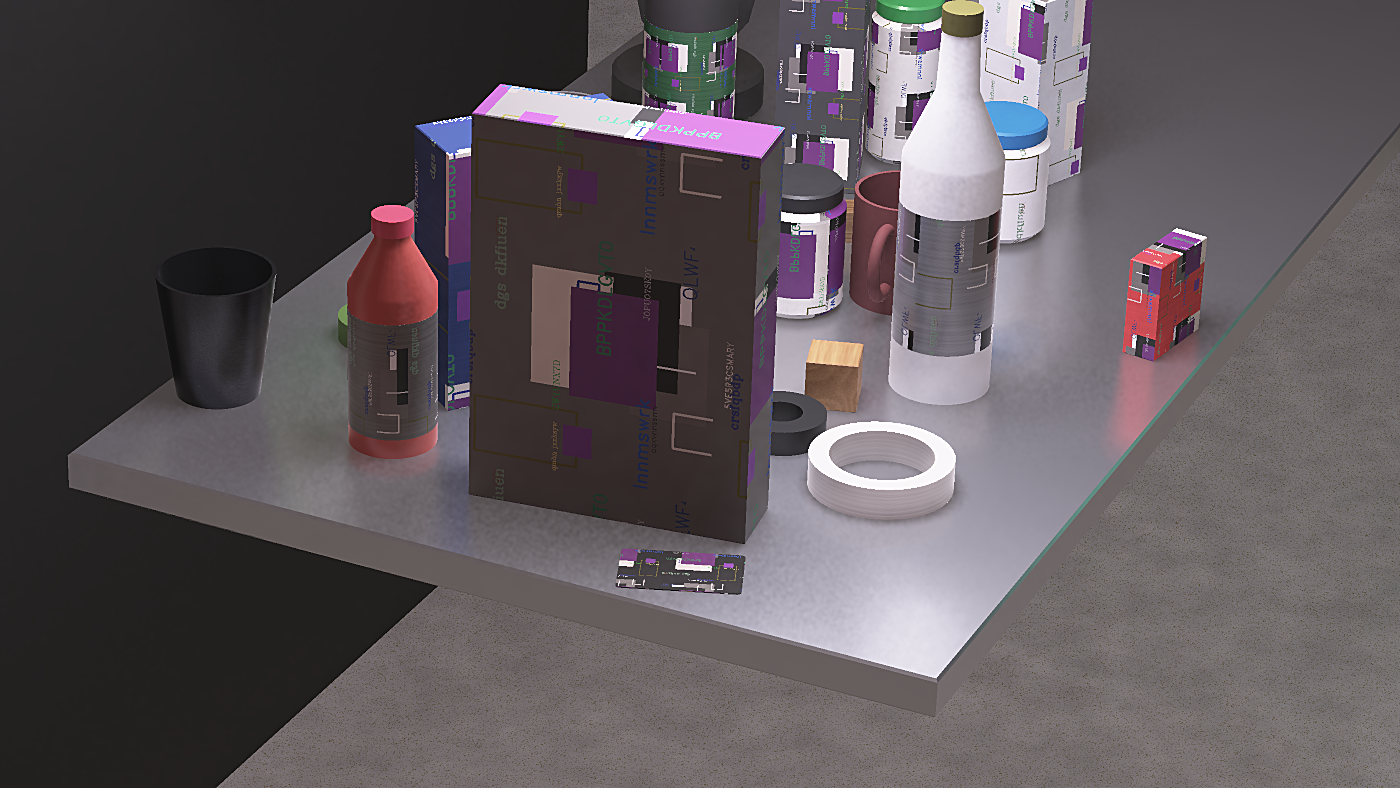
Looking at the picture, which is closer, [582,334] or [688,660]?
[582,334]

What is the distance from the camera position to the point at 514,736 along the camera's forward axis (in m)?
3.994

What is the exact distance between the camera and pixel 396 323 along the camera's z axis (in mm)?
2877

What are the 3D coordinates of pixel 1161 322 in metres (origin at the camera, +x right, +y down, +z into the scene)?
(0.351, -0.054, 3.098)

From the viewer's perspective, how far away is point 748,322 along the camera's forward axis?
2.752 meters

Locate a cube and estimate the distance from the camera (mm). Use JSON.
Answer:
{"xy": [834, 374], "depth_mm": 3002}

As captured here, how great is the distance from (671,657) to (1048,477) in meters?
1.258

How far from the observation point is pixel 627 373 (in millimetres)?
2798

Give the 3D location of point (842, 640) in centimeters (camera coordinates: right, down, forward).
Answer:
(9.5, 16.4, 271.4)

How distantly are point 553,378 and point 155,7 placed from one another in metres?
0.813

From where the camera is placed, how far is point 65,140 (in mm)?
3386

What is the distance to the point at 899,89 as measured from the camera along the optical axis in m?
3.392

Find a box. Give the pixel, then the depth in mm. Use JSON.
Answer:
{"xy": [1164, 294], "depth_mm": 3088}

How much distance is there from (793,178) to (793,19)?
0.723 ft

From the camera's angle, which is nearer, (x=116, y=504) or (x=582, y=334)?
(x=582, y=334)

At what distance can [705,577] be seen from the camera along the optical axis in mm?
2783

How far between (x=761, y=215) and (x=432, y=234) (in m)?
0.332

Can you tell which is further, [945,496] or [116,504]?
[116,504]

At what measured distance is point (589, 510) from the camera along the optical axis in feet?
9.366
